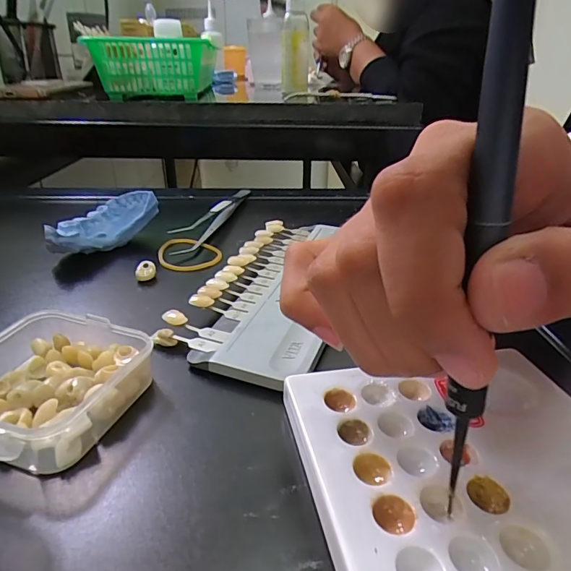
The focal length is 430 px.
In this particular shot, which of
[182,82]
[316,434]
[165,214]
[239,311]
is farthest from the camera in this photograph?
[182,82]

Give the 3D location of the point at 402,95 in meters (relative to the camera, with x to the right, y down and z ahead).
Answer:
(0.179, -0.291, 0.660)

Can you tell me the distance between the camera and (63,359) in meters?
0.168

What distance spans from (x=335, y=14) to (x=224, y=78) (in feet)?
0.740

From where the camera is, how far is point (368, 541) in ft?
0.334

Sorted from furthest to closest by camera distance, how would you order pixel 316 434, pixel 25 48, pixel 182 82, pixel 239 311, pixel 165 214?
1. pixel 25 48
2. pixel 182 82
3. pixel 165 214
4. pixel 239 311
5. pixel 316 434

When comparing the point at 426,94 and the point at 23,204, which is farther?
the point at 426,94

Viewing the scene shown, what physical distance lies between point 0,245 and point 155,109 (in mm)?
205

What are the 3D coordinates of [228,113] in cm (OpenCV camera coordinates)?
(-5.9, -17.7, 44.7)

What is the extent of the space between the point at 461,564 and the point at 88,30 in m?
0.707

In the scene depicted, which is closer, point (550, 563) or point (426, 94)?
point (550, 563)

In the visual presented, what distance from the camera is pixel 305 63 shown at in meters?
0.512

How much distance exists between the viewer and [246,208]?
360mm

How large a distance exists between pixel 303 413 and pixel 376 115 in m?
0.387

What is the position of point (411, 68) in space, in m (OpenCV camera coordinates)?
(0.188, -0.324, 0.645)

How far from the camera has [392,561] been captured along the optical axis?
3.85 inches

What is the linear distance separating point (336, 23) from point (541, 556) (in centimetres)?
83.1

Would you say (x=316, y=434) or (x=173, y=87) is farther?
(x=173, y=87)

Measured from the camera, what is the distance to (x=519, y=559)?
0.325 feet

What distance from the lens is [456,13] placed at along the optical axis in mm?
614

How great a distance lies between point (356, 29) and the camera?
2.557 feet

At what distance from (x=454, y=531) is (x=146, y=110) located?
44.9 cm

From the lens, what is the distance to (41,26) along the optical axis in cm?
59.1
